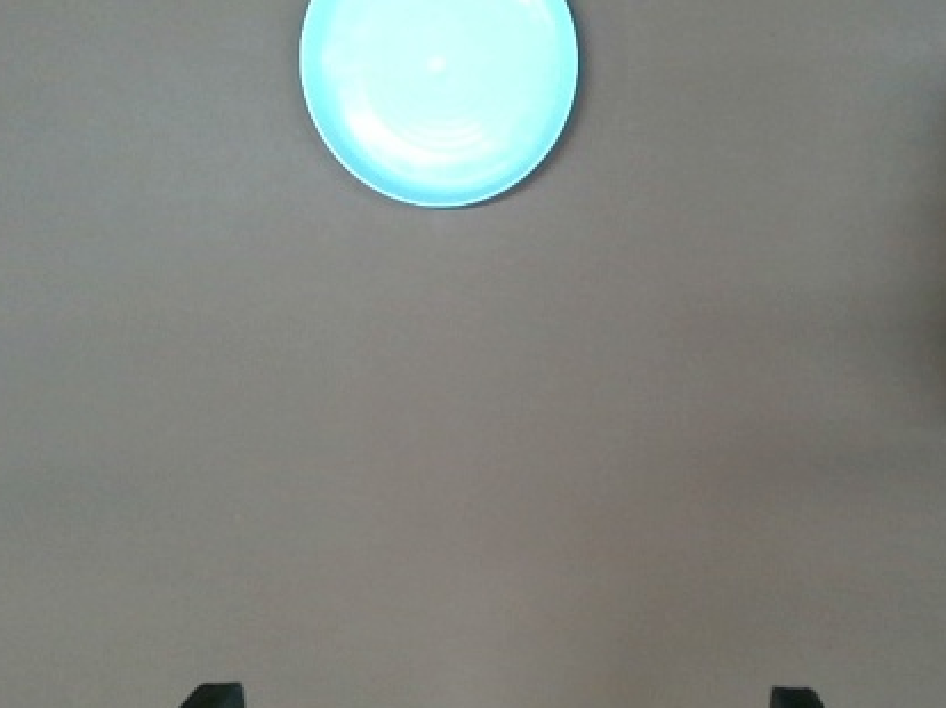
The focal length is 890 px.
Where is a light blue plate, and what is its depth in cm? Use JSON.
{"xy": [442, 62], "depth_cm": 59.6}
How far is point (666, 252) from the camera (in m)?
0.62
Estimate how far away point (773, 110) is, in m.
0.60
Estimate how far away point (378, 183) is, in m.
0.61
